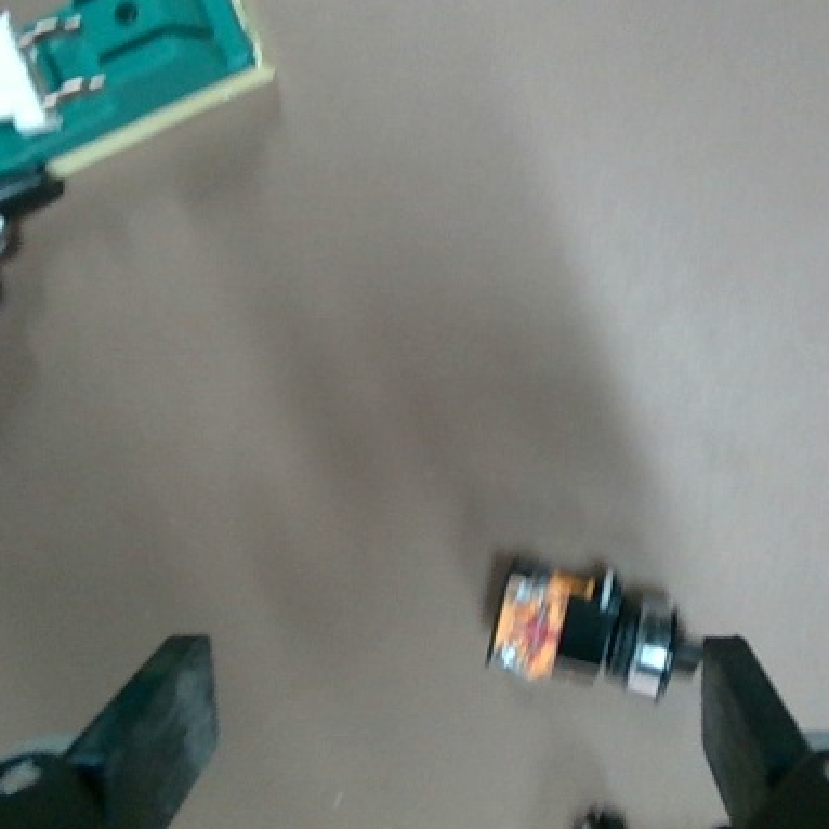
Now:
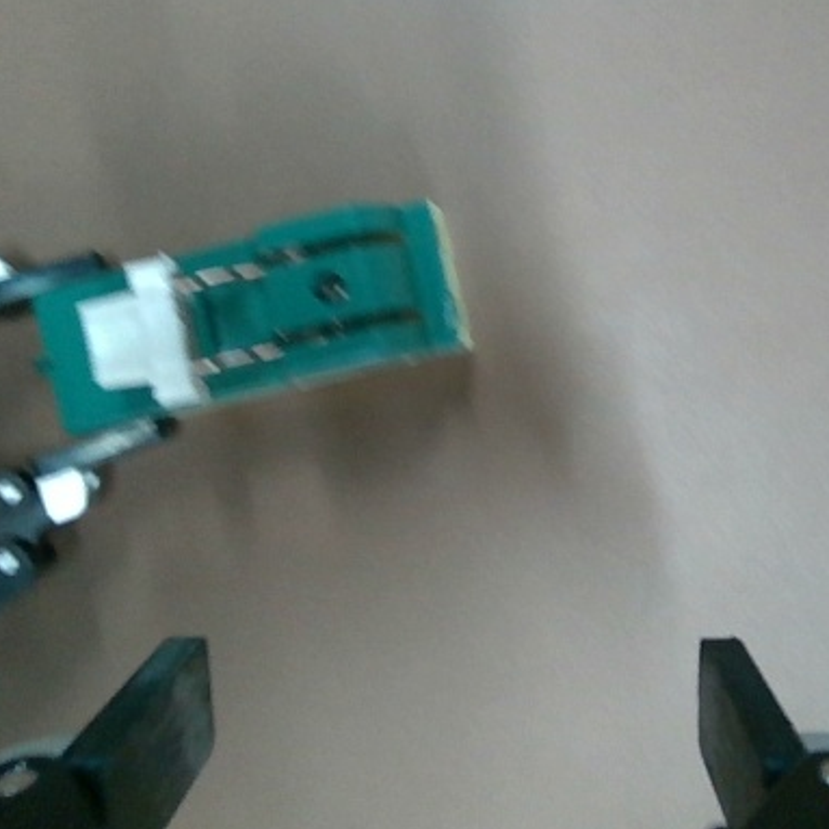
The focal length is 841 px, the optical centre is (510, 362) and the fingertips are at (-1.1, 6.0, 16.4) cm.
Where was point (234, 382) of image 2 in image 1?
[79, 112]
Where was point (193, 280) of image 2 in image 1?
[32, 33]
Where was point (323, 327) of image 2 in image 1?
[126, 44]
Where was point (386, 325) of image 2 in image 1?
[177, 36]
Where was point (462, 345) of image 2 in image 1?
[259, 66]
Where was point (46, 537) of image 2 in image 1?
out of view
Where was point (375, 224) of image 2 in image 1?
out of view
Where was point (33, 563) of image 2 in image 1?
out of view
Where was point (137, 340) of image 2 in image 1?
out of view
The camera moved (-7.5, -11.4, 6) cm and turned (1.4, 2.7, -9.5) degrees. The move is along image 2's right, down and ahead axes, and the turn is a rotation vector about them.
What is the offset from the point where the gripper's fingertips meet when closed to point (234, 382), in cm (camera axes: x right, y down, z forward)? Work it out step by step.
Same point in image 1: (79, 112)
Lens distortion: small
With the camera's turn undone = (79, 112) rotated by (-1.4, -2.7, 9.5) degrees = (78, 56)
Disparity in y = 56 - 382 = -326 px
Pixels from centre = 56 - 362 = -306 px
Depth = (focal length * move down - pixels from centre * move ahead) / disparity = (841 * (-11.4) - (-306) * 6) / (-326) = (-9587.4 - (-1836)) / (-326) = -7751.4 / (-326) = 23.8 cm
Right of the camera = (x - centre x) * depth / focal length = (234 - 510) * 23.8 / 841 = -7.8 cm
Down from the camera = (y - centre y) * depth / focal length = (382 - 362) * 23.8 / 841 = 0.6 cm
From the fingertips = (right, down, depth) - fingertips = (-7.8, 0.6, 23.8) - (-1.1, 6.0, 16.4) = (-6.7, -5.4, 7.4) cm
Would closing now pinch that exact spot? no
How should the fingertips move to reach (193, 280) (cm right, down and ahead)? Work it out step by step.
Same point in image 1: (32, 33)
Lens distortion: small
With the camera's turn undone = (32, 33) rotated by (-1.4, -2.7, 9.5) degrees = (45, -31)
Disparity in y = -31 - 280 = -311 px
Pixels from centre = -31 - 362 = -393 px
Depth = (focal length * move down - pixels from centre * move ahead) / disparity = (841 * (-11.4) - (-393) * 6) / (-311) = (-9587.4 - (-2358)) / (-311) = -7229.4 / (-311) = 23.2 cm
Right of the camera = (x - centre x) * depth / focal length = (193 - 510) * 23.2 / 841 = -8.7 cm
Down from the camera = (y - centre y) * depth / focal length = (280 - 362) * 23.2 / 841 = -2.3 cm
From the fingertips = (right, down, depth) - fingertips = (-8.7, -2.3, 23.2) - (-1.1, 6.0, 16.4) = (-7.6, -8.3, 6.8) cm
Would closing now pinch that exact spot? no
